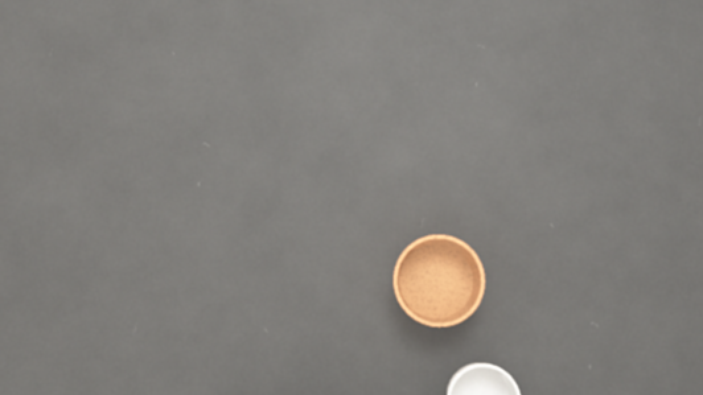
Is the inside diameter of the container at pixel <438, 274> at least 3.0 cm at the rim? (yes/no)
yes
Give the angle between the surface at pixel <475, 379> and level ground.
0°
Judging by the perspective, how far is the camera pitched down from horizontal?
82°
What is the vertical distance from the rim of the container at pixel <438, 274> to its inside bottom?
2.3 cm
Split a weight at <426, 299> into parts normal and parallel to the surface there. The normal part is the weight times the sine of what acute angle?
90°
